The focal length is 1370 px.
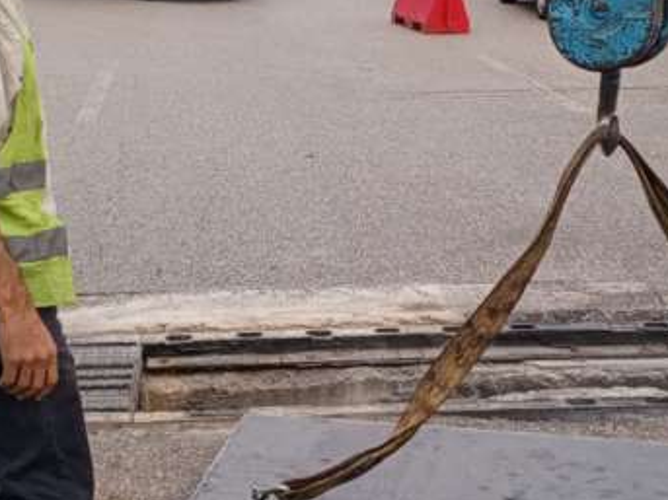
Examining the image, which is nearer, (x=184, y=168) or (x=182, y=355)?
(x=182, y=355)

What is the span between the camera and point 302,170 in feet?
29.3

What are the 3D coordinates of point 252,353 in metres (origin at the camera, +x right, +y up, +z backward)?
(-0.33, -0.42, -5.54)

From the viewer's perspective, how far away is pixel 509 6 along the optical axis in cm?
2054

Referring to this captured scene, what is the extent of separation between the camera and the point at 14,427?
2.81 m

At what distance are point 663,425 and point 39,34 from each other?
12.7m

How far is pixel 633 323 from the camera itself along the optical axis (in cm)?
583

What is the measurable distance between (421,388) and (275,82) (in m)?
9.42

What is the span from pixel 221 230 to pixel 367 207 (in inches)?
38.5

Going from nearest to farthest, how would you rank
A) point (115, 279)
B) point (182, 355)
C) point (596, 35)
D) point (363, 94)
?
point (596, 35) < point (182, 355) < point (115, 279) < point (363, 94)

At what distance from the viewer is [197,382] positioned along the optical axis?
5.33 metres

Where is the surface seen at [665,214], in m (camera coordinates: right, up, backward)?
(0.87, 0.09, -3.60)

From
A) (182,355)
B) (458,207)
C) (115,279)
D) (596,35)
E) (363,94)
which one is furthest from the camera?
(363,94)

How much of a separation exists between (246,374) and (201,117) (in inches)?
224

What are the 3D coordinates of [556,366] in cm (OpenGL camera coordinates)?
(89, -47, -550)

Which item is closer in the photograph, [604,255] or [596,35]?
[596,35]

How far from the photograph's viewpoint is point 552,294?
631 cm

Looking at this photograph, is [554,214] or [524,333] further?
[524,333]

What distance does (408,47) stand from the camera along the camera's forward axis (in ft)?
51.0

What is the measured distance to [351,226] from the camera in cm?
750

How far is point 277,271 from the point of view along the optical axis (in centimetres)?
666

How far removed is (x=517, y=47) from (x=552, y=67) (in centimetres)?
163

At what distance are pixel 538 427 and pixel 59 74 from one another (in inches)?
353
